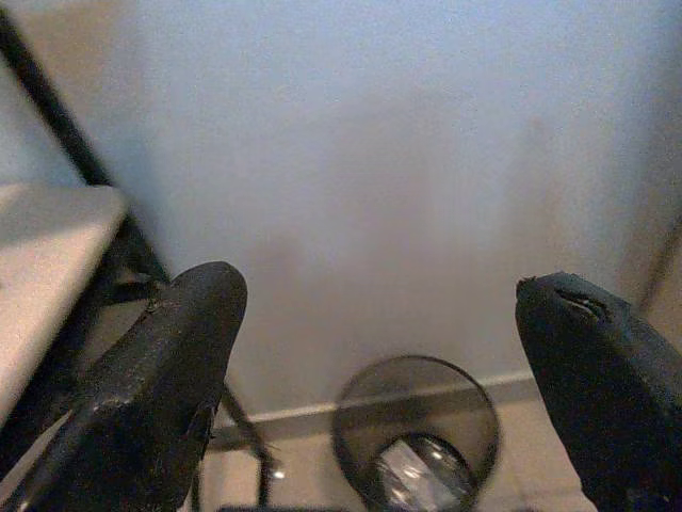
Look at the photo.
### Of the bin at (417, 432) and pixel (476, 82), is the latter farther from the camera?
no

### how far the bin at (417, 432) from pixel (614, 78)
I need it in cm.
70.4 centimeters

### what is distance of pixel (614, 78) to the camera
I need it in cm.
46.8 centimeters

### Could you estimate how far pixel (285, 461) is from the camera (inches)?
36.0 inches

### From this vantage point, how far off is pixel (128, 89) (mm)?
440 millimeters

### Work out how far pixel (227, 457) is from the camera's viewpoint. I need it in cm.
90.8 centimeters

